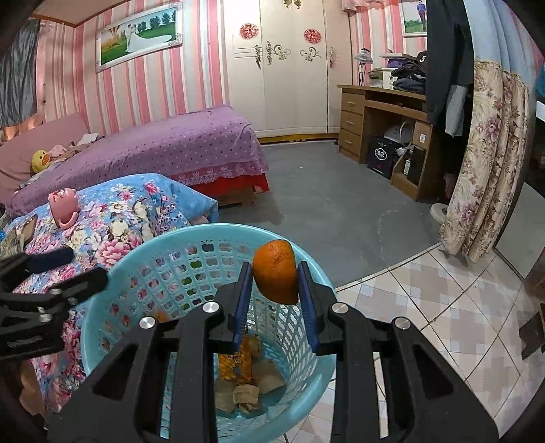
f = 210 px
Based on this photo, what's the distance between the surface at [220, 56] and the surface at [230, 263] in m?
3.00

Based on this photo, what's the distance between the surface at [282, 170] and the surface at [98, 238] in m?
1.60

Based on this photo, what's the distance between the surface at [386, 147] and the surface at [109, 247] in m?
1.86

